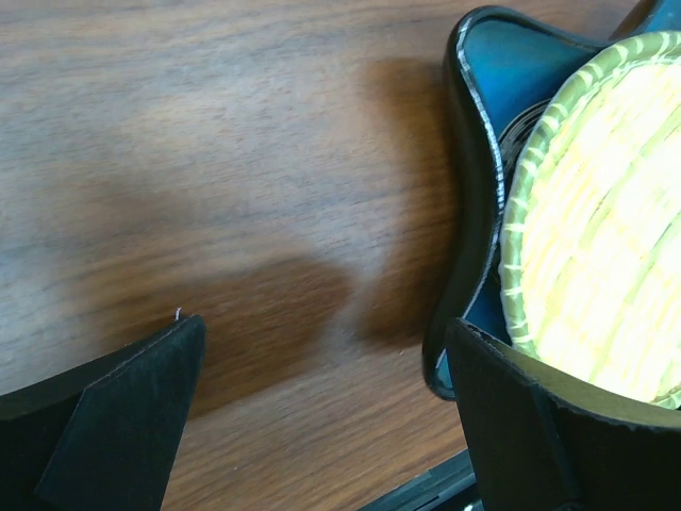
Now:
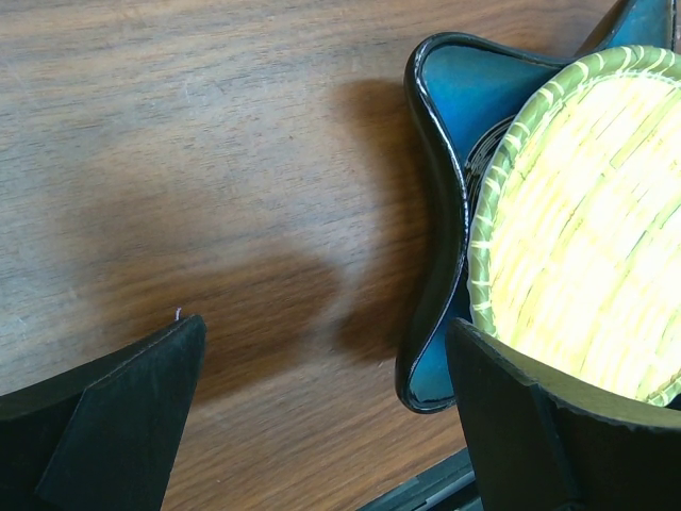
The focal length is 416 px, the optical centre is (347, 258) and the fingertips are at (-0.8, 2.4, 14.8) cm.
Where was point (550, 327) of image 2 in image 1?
[576, 317]
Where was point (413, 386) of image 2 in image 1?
[440, 372]
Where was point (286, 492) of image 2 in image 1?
[303, 481]
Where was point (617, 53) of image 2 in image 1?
[655, 38]
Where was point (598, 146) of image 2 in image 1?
[629, 134]
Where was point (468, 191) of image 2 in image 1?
[503, 172]
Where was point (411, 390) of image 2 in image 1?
[438, 376]
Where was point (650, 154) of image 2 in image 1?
[678, 146]
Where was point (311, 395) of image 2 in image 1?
[331, 381]
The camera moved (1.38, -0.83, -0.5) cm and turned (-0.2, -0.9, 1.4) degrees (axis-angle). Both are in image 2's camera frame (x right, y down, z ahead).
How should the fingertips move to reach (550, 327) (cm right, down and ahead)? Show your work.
Same point in image 1: (576, 317)
Lens distortion: small
Without the rotation = (576, 317) rotated by (0.2, 0.9, -1.4) degrees = (586, 310)
Parallax in x = 586 − 550 = 36 px
Pixels from centre = 586 − 347 = 239 px
Depth = (focal length × move right − pixels from centre × move ahead) ÷ parallax = (416 × 1.38 − 239 × (-0.5)) ÷ 36 = (574.08 − (-119.5)) ÷ 36 = 693.58 ÷ 36 = 19.3 cm
Right of the camera = (x − centre x) × depth ÷ focal length = (550 − 347) × 19.3 ÷ 416 = 9.4 cm
Down from the camera = (y − centre y) × depth ÷ focal length = (327 − 258) × 19.3 ÷ 416 = 3.2 cm
Offset = (right, down, depth) − fingertips = (9.4, 3.2, 19.3) − (-0.8, 2.4, 14.8) = (10.2, 0.8, 4.5) cm
Between the fingers? no
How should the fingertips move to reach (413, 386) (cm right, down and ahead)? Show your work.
Same point in image 1: (440, 372)
Lens distortion: small
Without the rotation = (440, 372) rotated by (0.2, 0.9, -1.4) degrees = (450, 368)
Parallax in x = 450 − 413 = 37 px
Pixels from centre = 450 − 347 = 103 px
Depth = (focal length × move right − pixels from centre × move ahead) ÷ parallax = (416 × 1.38 − 103 × (-0.5)) ÷ 37 = (574.08 − (-51.5)) ÷ 37 = 625.58 ÷ 37 = 16.9 cm
Right of the camera = (x − centre x) × depth ÷ focal length = (413 − 347) × 16.9 ÷ 416 = 2.7 cm
Down from the camera = (y − centre y) × depth ÷ focal length = (386 − 258) × 16.9 ÷ 416 = 5.2 cm
Offset = (right, down, depth) − fingertips = (2.7, 5.2, 16.9) − (-0.8, 2.4, 14.8) = (3.5, 2.8, 2.1) cm
Between the fingers? no
